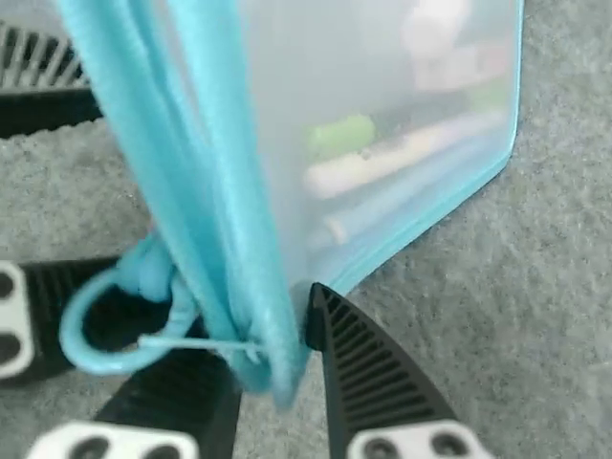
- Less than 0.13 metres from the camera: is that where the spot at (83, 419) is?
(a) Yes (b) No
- (b)
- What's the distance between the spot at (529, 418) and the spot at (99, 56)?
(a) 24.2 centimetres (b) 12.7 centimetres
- (a)
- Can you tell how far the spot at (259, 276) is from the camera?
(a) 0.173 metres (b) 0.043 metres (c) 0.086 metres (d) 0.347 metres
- (c)
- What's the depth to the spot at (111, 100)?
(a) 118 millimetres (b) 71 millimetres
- (b)
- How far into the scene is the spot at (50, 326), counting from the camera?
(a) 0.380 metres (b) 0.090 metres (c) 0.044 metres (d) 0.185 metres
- (b)
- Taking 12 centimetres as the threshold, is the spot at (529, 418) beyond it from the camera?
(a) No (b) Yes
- (b)
